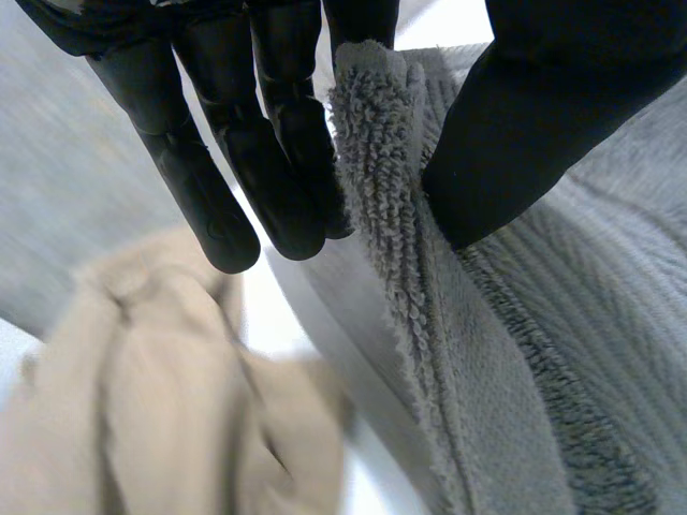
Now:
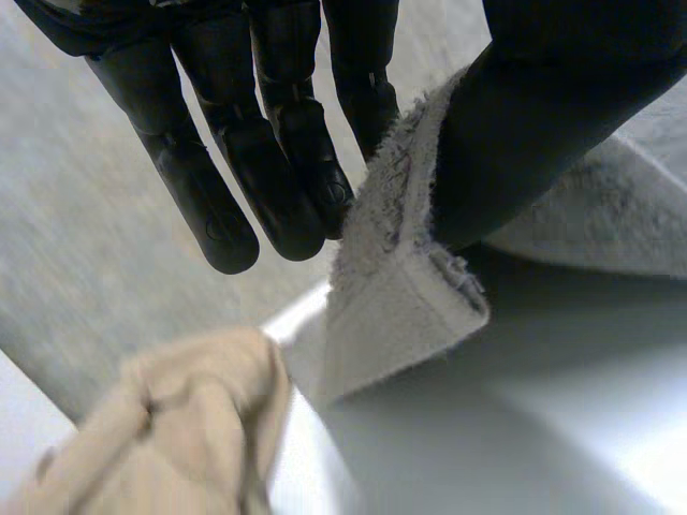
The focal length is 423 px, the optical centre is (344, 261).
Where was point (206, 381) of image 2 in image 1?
[171, 272]
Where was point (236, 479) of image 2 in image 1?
[225, 334]
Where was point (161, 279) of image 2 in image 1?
[84, 187]
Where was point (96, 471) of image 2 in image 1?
[104, 352]
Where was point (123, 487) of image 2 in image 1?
[134, 357]
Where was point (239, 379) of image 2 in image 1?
[200, 266]
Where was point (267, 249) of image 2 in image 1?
hidden
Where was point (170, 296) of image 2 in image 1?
[97, 203]
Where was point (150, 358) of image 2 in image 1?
[103, 263]
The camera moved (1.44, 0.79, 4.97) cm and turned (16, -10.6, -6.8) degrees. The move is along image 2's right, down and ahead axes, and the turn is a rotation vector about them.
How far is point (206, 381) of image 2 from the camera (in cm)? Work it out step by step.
In image 1: (171, 272)
Lens distortion: small
Corrected for the turn = (171, 272) rotated by (-16, 10.6, 6.8) degrees = (245, 374)
Disparity in x = 245 - 206 = 39 px
Pixels from centre = 245 - 344 = -99 px
Depth = (focal length * move right - pixels from centre * move ahead) / disparity = (423 * 1.44 - (-99) * 4.97) / 39 = (609.12 - (-492.03)) / 39 = 1101.15 / 39 = 28.2 cm
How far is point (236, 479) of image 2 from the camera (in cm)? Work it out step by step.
In image 1: (225, 334)
Lens distortion: small
Corrected for the turn = (225, 334) rotated by (-16, 10.6, 6.8) degrees = (284, 449)
Disparity in x = 284 - 236 = 48 px
Pixels from centre = 284 - 344 = -60 px
Depth = (focal length * move right - pixels from centre * move ahead) / disparity = (423 * 1.44 - (-60) * 4.97) / 48 = (609.12 - (-298.2)) / 48 = 907.32 / 48 = 18.9 cm
